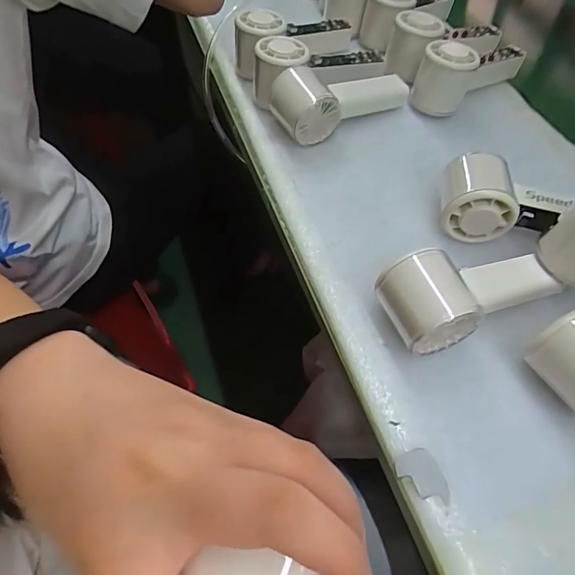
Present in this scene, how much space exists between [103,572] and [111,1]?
0.404 meters

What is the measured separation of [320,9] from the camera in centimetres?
62.9

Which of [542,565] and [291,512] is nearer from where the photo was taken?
[291,512]

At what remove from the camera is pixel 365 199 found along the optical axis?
0.414m

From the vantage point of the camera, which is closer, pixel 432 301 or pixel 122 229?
pixel 432 301

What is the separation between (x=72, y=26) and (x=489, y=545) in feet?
4.073

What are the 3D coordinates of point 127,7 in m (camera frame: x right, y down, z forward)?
(-0.133, -0.234, 0.360)

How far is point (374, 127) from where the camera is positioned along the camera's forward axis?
1.582 feet

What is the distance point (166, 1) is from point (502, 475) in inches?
18.27

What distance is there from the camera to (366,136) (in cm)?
47.5

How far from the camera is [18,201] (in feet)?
1.482

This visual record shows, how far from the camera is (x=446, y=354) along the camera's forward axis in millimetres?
313

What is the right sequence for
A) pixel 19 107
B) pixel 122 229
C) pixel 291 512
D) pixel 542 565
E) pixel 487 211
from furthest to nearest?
pixel 122 229
pixel 19 107
pixel 487 211
pixel 542 565
pixel 291 512

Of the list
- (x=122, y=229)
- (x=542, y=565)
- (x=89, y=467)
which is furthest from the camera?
(x=122, y=229)

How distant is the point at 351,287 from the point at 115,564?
0.865ft

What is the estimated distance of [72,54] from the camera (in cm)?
109.6

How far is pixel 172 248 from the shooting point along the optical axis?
1.302 m

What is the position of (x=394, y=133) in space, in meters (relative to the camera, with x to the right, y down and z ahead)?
(0.117, -0.169, 0.474)

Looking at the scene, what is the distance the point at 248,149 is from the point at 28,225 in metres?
0.257

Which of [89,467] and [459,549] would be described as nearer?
[89,467]

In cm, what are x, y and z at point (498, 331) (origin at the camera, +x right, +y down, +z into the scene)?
(15.9, 3.3, 32.4)

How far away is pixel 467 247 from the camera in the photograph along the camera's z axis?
1.263 feet

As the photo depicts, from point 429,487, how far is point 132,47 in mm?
1097
